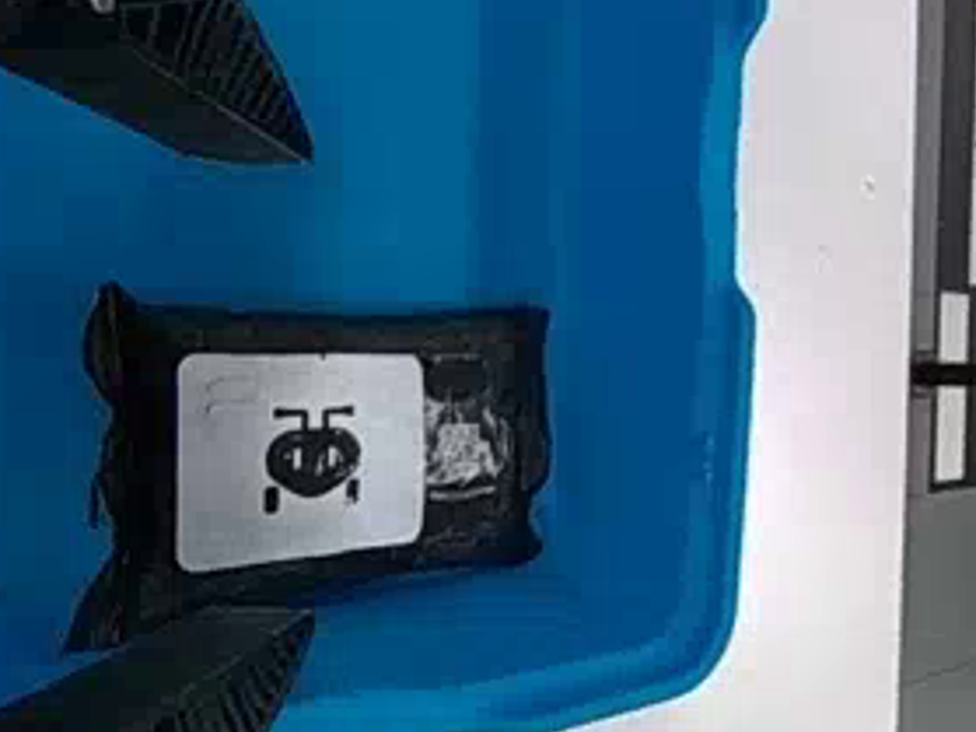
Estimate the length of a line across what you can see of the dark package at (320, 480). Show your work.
Physical size ≈ 12.9 cm
Edges: (99, 468), (532, 493)
Apparent size = sqrt((532 - 99)^2 + (493 - 468)^2) = 434 px
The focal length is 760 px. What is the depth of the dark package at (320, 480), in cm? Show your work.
Depth = focal length * physical size / apparent size = 760 * 12.9 / 434 = 22.6 cm
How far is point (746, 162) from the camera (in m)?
0.33
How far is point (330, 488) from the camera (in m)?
0.22
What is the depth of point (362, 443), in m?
0.23
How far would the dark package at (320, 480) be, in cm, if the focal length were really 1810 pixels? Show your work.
Depth = focal length * physical size / apparent size = 1810 * 12.9 / 434 = 53.8 cm
